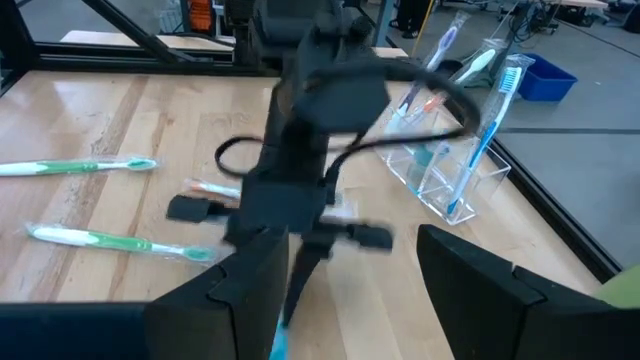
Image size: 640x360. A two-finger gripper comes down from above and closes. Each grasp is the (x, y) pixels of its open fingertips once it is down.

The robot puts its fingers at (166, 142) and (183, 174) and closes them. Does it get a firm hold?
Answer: No

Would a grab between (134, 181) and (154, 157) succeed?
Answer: Yes

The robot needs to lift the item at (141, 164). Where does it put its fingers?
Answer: [[124, 182], [154, 154]]

